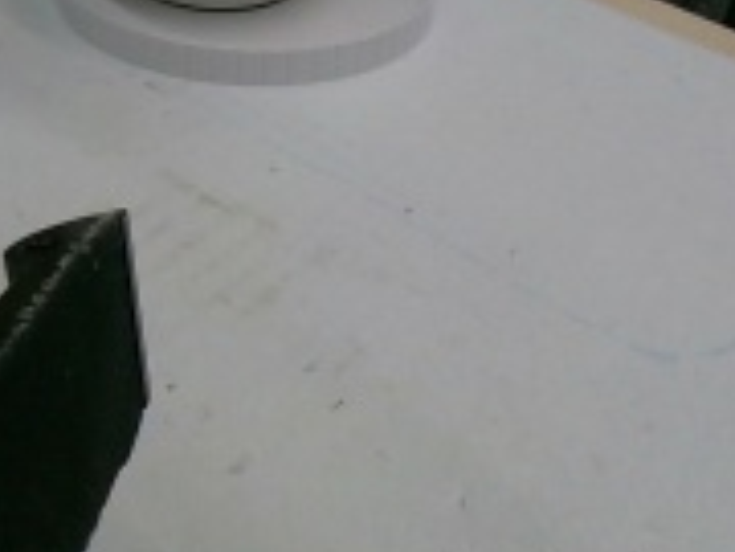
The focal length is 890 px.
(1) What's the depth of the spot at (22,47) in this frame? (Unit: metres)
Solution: 0.354 m
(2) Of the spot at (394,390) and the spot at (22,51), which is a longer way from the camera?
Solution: the spot at (22,51)
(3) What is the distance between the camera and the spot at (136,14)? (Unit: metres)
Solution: 0.357 m
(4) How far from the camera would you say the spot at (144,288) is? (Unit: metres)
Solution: 0.261 m
